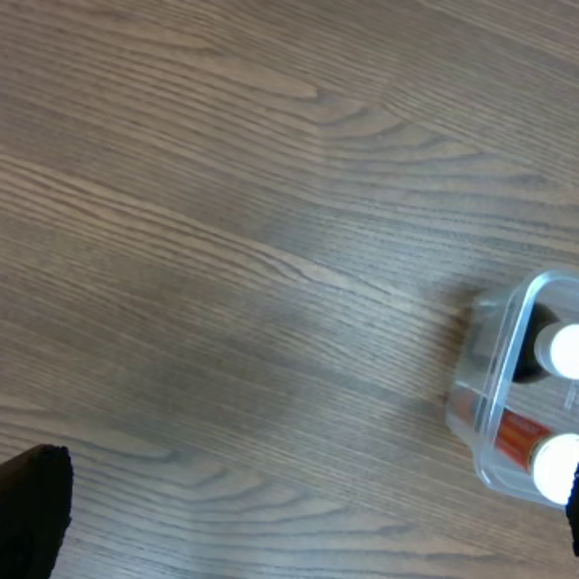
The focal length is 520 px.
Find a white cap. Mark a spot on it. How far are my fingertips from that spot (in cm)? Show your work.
Where the fingertips would meet: pixel (313, 475), depth ≈ 9.5 cm
White cap: pixel (568, 344), depth ≈ 29.2 cm
Ahead = object depth - fingertip depth = 29.2 - 9.5 = 19.7 cm
Right of the fingertips ≈ 14.1 cm
Down from the fingertips ≈ -0.3 cm
Total distance = √(ahead² + right² + down²) = √(19.7² + 14.1² + (-0.3)²) = 24.2 cm
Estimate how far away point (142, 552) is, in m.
0.370
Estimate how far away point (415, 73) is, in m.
0.390
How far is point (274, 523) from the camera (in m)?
0.378
